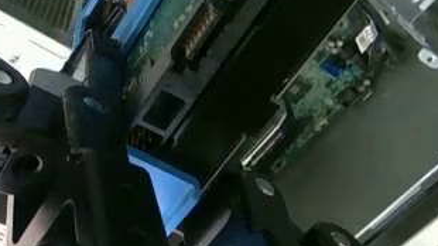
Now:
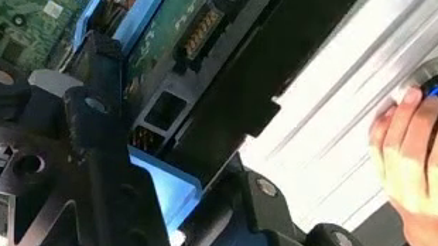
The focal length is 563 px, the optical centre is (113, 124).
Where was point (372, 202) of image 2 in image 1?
out of view
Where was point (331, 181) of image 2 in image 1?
out of view
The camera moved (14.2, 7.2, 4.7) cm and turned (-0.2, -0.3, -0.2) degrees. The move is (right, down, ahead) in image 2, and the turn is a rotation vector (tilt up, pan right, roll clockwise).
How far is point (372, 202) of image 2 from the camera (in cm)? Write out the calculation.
Same point in image 1: out of view, so can't triangulate
Estimated depth: about 57.9 cm
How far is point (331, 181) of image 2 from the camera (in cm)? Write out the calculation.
Same point in image 1: out of view, so can't triangulate
Estimated depth: about 56.6 cm
